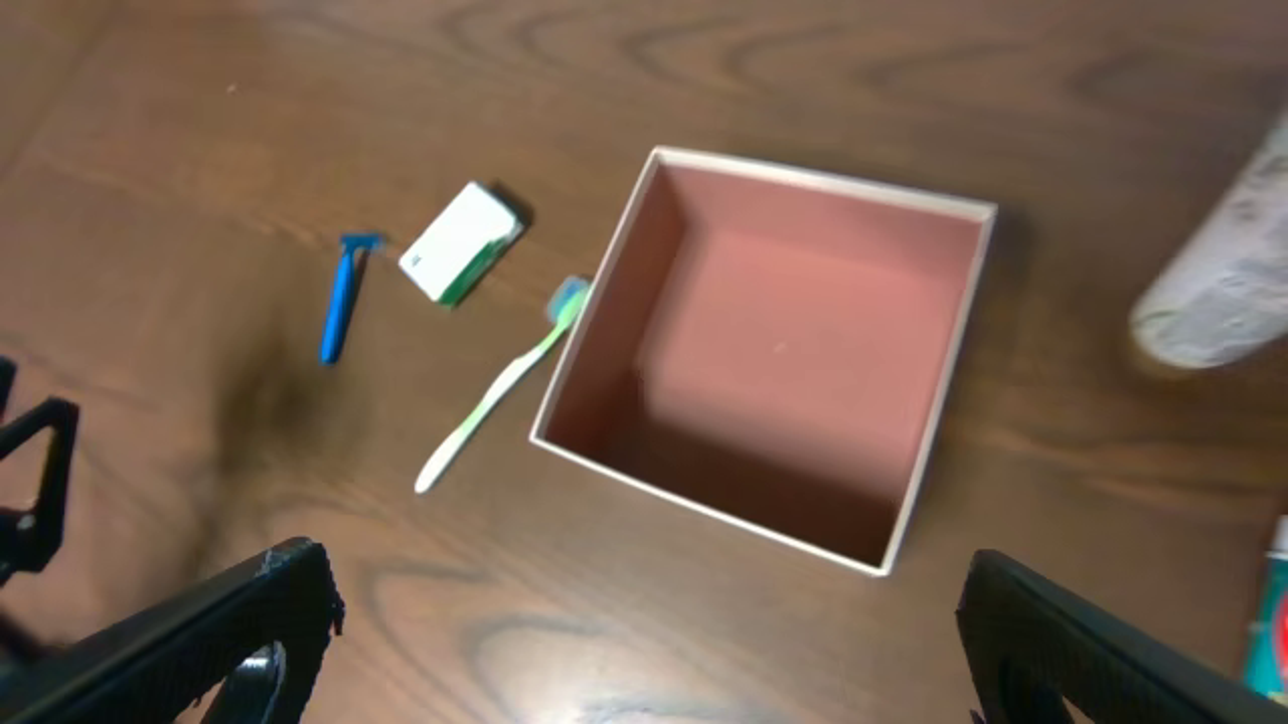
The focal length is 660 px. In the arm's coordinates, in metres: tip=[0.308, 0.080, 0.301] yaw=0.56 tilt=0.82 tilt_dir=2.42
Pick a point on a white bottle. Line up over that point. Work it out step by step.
White bottle: pixel (1210, 312)
Where the gripper would land: (799, 597)
Error right in the picture ≈ 0.196 m
Error up in the picture ≈ 0.122 m
Picture right, in the arm's axes = (cos(yaw), sin(yaw)) = (cos(0.56), sin(0.56)) = (0.847, 0.531)
Picture up, in the arm's axes = (-sin(yaw), cos(yaw)) = (-0.531, 0.847)
Move = error right · picture right + error up · picture up = 0.196 · (0.847, 0.531) + 0.122 · (-0.531, 0.847) = (0.101, 0.207) m
Goal = tip + move = (0.308, 0.080) + (0.101, 0.207) = (0.409, 0.287) m
Length of the move = √(0.101² + 0.207²) = 0.230 m
Lined up before moving (within 0.02 m)? 0.230 ≥ 0.02, so no
